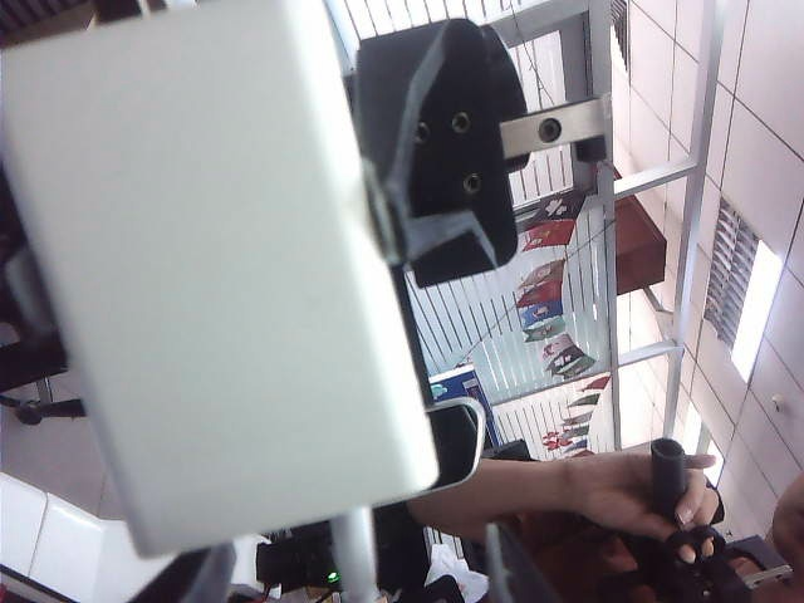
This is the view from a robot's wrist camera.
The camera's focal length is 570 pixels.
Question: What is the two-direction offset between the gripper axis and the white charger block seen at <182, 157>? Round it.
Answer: Aligning the claw with the white charger block seen at <182, 157> in the end effector's frame takes 2 cm left and 6 cm up.

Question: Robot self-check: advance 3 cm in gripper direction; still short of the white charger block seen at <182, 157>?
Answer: No

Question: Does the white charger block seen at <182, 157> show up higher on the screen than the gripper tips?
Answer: Yes.

